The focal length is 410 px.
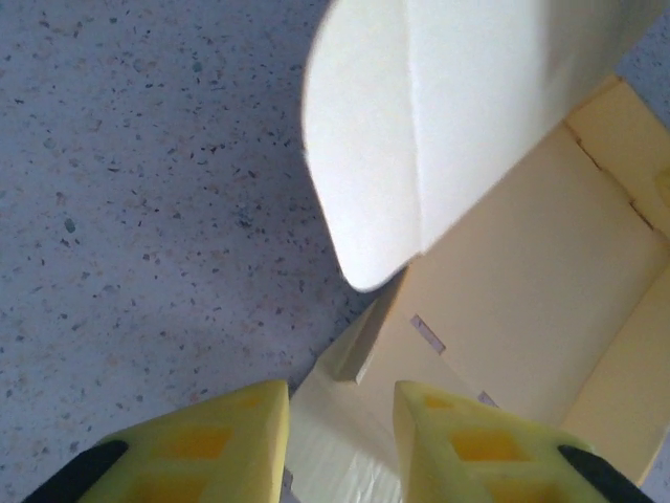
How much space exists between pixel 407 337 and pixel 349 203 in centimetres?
9.9

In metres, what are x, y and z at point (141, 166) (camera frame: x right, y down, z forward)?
(-0.078, -0.034, 0.163)

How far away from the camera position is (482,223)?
7.83 inches

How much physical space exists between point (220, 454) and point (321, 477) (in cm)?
10.9

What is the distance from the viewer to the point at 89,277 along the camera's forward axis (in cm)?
14.9

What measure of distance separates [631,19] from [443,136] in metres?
0.136

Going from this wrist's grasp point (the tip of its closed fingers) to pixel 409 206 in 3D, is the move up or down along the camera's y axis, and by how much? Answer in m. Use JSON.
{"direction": "up", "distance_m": 0.047}

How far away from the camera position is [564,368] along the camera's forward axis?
0.193 meters

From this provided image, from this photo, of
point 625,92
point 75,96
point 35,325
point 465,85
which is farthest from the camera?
point 625,92

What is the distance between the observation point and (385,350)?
17.3 centimetres

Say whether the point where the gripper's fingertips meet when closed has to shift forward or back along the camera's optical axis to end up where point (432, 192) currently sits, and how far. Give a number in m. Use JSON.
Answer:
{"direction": "forward", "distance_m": 0.031}

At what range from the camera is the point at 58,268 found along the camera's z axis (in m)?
0.147

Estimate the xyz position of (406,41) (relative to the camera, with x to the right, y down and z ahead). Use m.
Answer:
(0.015, -0.045, 0.087)

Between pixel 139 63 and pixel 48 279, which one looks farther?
pixel 139 63

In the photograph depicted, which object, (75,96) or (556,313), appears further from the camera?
(556,313)

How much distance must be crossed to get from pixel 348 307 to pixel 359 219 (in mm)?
77

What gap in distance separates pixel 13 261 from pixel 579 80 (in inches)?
9.11

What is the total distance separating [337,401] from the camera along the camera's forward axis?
0.163 metres

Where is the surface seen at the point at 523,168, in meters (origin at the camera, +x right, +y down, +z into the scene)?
(0.100, -0.044, 0.214)

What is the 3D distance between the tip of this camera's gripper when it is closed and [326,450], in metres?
0.078

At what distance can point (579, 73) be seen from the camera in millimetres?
166

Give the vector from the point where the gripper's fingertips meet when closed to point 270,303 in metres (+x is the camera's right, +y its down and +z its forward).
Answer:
(-0.027, -0.013, 0.071)

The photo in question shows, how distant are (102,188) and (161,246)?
0.032 m

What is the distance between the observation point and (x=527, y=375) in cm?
18.7

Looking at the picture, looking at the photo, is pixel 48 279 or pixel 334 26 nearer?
pixel 334 26

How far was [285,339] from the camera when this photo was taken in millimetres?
163

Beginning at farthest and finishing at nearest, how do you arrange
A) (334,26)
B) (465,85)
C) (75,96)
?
(75,96), (465,85), (334,26)
